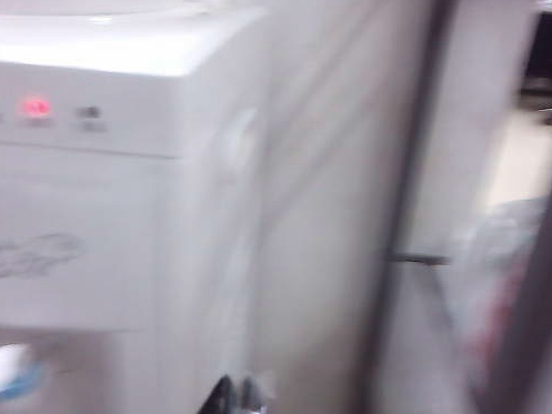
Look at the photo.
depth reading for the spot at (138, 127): 9 inches
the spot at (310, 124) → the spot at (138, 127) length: 11 inches
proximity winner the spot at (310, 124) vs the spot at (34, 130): The spot at (34, 130)
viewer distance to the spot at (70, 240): 10 inches
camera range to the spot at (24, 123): 9 inches
